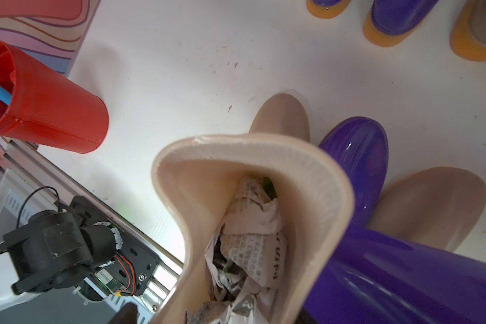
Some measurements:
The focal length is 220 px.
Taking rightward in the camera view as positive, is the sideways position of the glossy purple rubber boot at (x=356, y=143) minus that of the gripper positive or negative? Positive.
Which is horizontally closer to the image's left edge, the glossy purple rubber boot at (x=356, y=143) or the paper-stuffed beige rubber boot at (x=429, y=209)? The glossy purple rubber boot.
